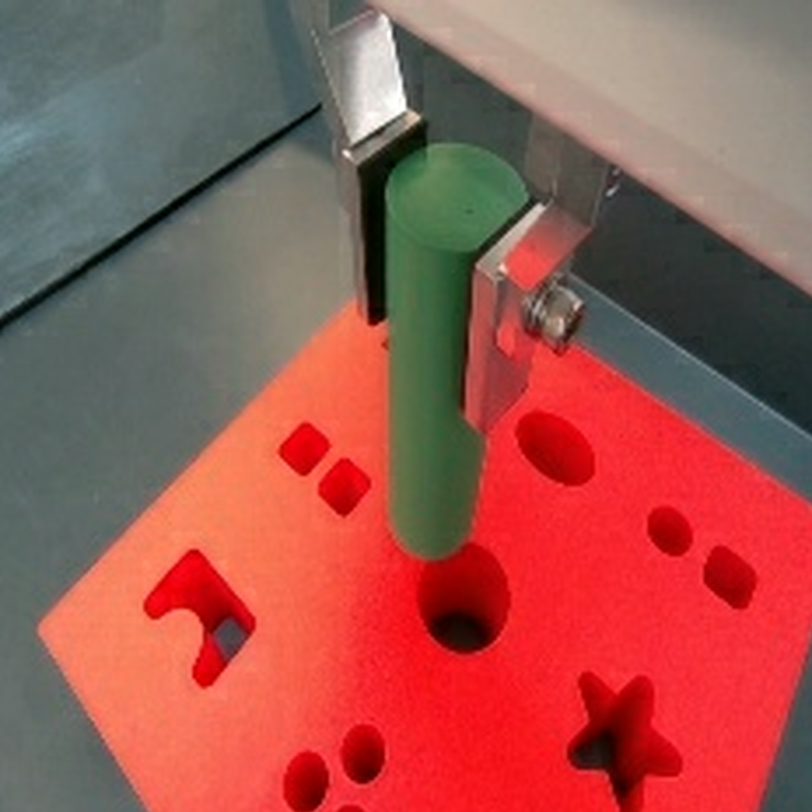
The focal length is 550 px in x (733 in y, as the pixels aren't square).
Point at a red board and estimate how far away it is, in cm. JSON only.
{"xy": [596, 691], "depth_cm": 19.8}
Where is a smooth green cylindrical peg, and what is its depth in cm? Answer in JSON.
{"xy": [446, 204], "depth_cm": 12.4}
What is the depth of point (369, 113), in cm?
12.6
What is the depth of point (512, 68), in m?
0.08
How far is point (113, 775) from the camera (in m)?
0.23
